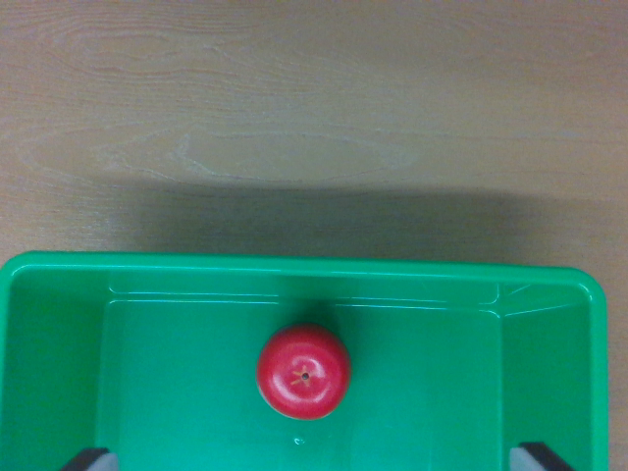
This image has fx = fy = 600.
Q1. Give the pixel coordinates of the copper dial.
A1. not in the image

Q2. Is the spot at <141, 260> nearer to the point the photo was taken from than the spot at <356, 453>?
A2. yes

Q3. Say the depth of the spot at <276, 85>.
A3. 541 mm

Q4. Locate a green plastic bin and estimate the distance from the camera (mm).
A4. <295, 265>, 400 mm

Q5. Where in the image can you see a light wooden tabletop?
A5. <295, 108>

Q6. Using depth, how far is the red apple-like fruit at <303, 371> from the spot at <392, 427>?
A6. 116 mm

